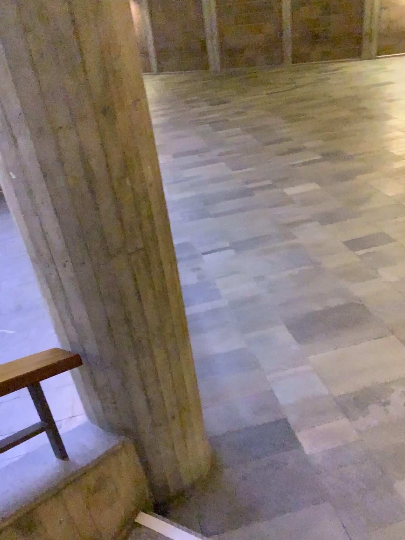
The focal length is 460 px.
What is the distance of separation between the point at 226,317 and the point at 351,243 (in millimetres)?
1445

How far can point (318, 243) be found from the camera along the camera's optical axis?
4.15 meters

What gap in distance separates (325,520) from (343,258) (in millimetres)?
2276

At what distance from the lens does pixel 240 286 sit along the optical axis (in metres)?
3.71

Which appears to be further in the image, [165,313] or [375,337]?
[375,337]

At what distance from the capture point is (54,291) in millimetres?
1601

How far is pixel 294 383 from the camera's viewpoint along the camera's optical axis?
277 centimetres

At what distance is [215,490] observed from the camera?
7.33 ft

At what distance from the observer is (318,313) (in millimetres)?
3303

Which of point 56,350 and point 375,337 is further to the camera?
point 375,337

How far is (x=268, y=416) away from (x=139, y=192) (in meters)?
1.63

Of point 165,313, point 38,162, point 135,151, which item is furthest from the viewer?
point 165,313

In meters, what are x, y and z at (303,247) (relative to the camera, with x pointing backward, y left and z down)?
(-4.12, -0.89, -0.20)

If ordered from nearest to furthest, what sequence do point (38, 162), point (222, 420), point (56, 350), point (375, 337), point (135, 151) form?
point (38, 162) → point (135, 151) → point (56, 350) → point (222, 420) → point (375, 337)

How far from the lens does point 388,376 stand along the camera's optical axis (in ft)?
8.90

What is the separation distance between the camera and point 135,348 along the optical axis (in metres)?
1.69

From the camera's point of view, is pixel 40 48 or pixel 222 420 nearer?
pixel 40 48

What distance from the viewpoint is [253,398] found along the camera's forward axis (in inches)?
107

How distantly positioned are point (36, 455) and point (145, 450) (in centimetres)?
48

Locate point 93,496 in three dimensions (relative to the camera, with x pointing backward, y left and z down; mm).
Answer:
(-1749, 410, 854)

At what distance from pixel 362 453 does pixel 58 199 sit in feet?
6.28

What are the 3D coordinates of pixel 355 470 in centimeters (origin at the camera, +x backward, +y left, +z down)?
(-225, -74, 97)

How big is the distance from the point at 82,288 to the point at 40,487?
660 millimetres
